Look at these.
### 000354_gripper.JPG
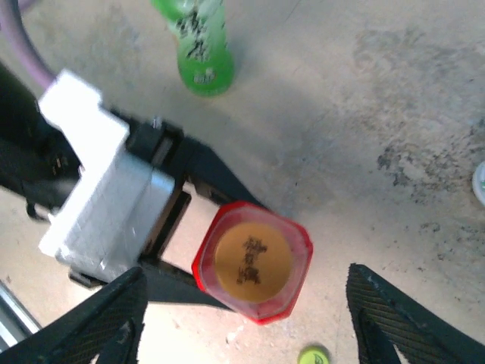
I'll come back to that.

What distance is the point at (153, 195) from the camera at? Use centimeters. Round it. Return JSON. {"estimate_cm": 11}
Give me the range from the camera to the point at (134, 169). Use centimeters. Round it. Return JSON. {"estimate_cm": 10}
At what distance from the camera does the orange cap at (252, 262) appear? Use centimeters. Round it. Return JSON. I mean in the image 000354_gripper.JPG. {"estimate_cm": 11}
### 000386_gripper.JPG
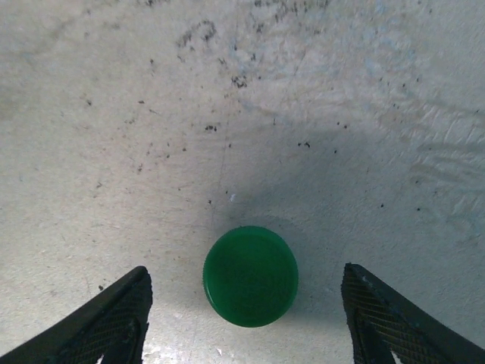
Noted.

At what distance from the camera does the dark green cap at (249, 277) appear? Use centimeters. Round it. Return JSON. {"estimate_cm": 12}
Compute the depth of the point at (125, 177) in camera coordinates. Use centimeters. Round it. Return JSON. {"estimate_cm": 14}
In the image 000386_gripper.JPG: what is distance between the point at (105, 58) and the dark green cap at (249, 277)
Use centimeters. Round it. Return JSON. {"estimate_cm": 12}
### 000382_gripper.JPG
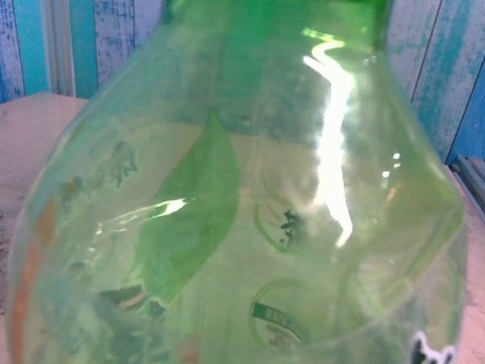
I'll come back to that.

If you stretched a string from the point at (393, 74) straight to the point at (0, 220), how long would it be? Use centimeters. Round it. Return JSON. {"estimate_cm": 57}
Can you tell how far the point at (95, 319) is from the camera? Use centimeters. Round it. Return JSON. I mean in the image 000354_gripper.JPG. {"estimate_cm": 7}
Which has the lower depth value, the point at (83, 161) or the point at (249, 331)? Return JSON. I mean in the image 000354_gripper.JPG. {"estimate": "point at (83, 161)"}
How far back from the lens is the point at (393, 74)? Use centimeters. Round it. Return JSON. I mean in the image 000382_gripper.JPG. {"estimate_cm": 62}
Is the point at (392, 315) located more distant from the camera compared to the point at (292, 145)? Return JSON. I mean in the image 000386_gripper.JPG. {"estimate": false}
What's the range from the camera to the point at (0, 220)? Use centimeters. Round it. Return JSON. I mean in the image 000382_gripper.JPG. {"estimate_cm": 33}
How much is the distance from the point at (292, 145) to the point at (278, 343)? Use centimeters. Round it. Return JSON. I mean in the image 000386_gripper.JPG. {"estimate_cm": 9}
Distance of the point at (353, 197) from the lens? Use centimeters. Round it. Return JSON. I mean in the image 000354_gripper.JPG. {"estimate_cm": 33}
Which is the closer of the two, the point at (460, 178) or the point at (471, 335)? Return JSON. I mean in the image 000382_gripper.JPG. {"estimate": "point at (471, 335)"}
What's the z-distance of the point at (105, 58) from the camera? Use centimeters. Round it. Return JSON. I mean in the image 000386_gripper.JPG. {"estimate_cm": 15}
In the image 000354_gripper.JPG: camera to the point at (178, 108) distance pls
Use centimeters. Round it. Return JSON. {"estimate_cm": 38}
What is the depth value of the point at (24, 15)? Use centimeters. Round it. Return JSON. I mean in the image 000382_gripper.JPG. {"estimate_cm": 66}
